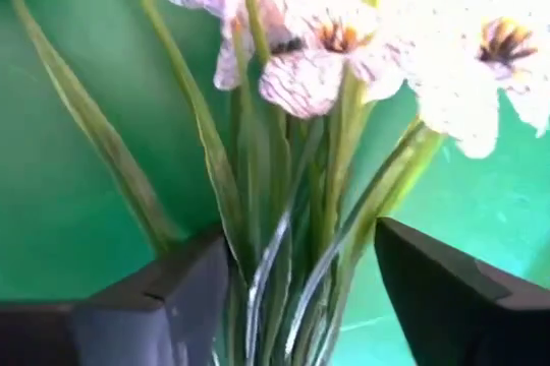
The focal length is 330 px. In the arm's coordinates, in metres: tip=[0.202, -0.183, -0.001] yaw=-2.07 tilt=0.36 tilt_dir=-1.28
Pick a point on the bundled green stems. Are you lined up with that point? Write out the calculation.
Bundled green stems: at (279, 255)
Spot straight below the gripper: (299, 236)
Gap right in the image ≈ -0.008 m
Gap up in the image ≈ -0.003 m
Image right, in the arm's axes = (cos(yaw), sin(yaw)) = (cos(-2.07), sin(-2.07)) = (-0.479, -0.878)
Image up, in the arm's axes = (-sin(yaw), cos(yaw)) = (0.878, -0.479)
Move = gap right × image right + gap up × image up = -0.008 × (-0.479, -0.878) + (-0.003) × (0.878, -0.479) = (0.001, 0.008) m
New position = tip + move = (0.202, -0.183) + (0.001, 0.008) = (0.203, -0.175) m
Distance to move = √(0.001² + 0.008²) = 0.008 m
Lined up (within 0.02 m)? 0.008 < 0.02, so yes
